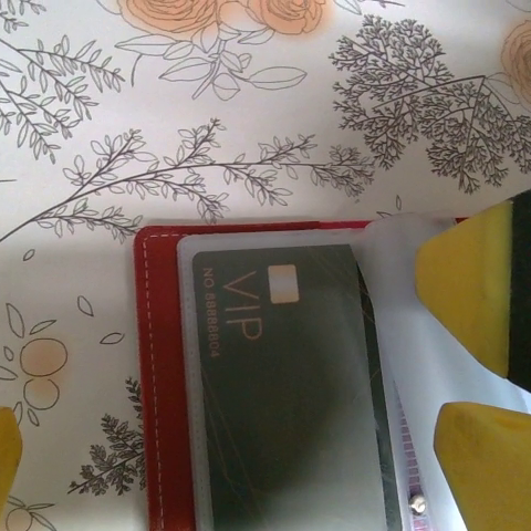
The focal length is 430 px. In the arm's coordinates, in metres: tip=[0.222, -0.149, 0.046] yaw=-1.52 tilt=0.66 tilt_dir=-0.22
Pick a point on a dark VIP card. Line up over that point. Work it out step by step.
Dark VIP card: pixel (298, 436)
Going straight down, the gripper lands at: (212, 407)
Offset right in the image ≈ 0.025 m
Offset up in the image ≈ -0.009 m
Image right, in the arm's axes = (cos(yaw), sin(yaw)) = (cos(-1.52), sin(-1.52)) = (0.051, -0.999)
Image up, in the arm's axes = (-sin(yaw), cos(yaw)) = (0.999, 0.051)
Move = offset right × image right + offset up × image up = 0.025 × (0.051, -0.999) + (-0.009) × (0.999, 0.051) = (-0.008, -0.025) m
Target = tip + move = (0.222, -0.149) + (-0.008, -0.025) = (0.214, -0.174) m
Length of the move = √((-0.008)² + (-0.025)²) = 0.026 m
Already lined up (within 0.02 m)? 0.026 ≥ 0.02, so no
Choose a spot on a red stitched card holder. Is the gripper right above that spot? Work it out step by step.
Red stitched card holder: pixel (169, 478)
Going straight down, the gripper lands at: (212, 407)
Offset right in the image ≈ -0.011 m
Offset up in the image ≈ -0.019 m
Image right, in the arm's axes = (cos(yaw), sin(yaw)) = (cos(-1.52), sin(-1.52)) = (0.051, -0.999)
Image up, in the arm's axes = (-sin(yaw), cos(yaw)) = (0.999, 0.051)
Move = offset right × image right + offset up × image up = -0.011 × (0.051, -0.999) + (-0.019) × (0.999, 0.051) = (-0.020, 0.010) m
Target = tip + move = (0.222, -0.149) + (-0.020, 0.010) = (0.202, -0.139) m
Length of the move = √((-0.020)² + 0.010²) = 0.022 m
Lined up (within 0.02 m)? 0.022 ≥ 0.02, so no
